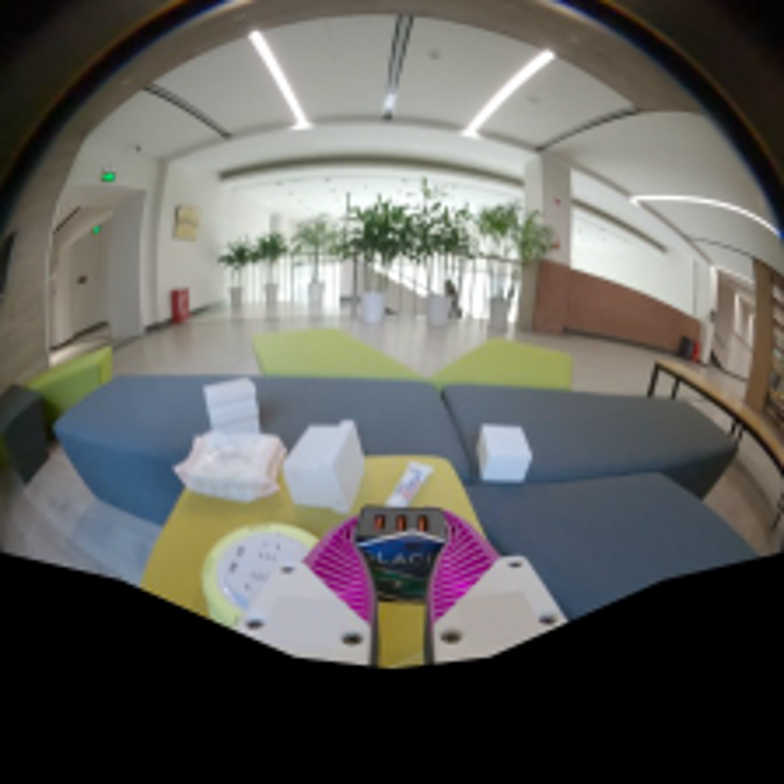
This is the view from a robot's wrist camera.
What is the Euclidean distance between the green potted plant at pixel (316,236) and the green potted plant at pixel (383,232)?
260.1 cm.

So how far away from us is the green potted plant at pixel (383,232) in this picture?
352.0 cm.

